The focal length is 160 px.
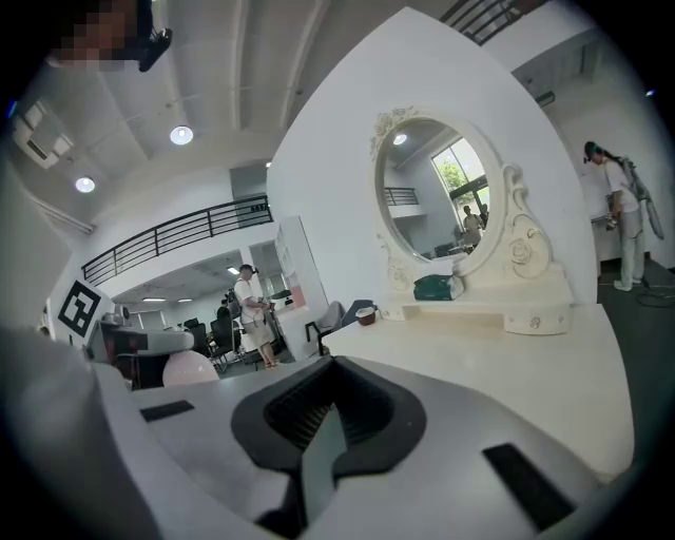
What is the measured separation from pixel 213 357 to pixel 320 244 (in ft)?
9.69

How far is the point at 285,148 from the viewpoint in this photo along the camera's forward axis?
64.78 inches

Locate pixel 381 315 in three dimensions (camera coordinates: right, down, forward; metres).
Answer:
(0.218, 0.198, 0.759)

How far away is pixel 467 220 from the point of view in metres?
0.41

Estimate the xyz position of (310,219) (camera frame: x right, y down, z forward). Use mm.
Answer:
(-272, -574, 1563)

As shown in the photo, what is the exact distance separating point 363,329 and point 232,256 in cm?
394.8

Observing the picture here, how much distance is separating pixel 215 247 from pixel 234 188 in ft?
5.92

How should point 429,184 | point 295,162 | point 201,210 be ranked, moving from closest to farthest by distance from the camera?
1. point 429,184
2. point 295,162
3. point 201,210

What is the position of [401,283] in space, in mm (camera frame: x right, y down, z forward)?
(306, 35, 728)

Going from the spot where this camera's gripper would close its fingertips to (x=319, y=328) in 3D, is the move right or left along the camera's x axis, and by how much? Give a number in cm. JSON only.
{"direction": "left", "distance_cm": 19.5}

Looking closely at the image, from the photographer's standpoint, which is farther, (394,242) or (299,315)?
(299,315)

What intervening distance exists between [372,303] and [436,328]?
55.7cm

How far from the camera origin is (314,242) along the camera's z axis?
64.95 inches

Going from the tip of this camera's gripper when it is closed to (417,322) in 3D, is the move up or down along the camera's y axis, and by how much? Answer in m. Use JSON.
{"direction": "down", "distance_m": 0.131}

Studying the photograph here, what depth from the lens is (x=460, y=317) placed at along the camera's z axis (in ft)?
1.51

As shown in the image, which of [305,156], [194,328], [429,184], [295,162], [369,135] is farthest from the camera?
[194,328]

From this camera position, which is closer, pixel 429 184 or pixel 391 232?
pixel 429 184

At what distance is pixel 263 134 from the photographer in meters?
3.26

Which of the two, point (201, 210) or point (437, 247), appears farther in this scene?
point (201, 210)

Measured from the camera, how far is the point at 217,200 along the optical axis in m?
3.27

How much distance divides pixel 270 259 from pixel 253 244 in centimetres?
63.2

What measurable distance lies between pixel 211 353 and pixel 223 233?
2625 millimetres

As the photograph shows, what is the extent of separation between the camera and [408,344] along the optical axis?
0.47m

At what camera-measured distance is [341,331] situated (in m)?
0.80

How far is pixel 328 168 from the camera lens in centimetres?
99.2

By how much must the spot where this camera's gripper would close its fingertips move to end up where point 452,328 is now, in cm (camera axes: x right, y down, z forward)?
(37.8, 11.5, 32.5)

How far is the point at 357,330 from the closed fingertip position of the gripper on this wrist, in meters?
0.68
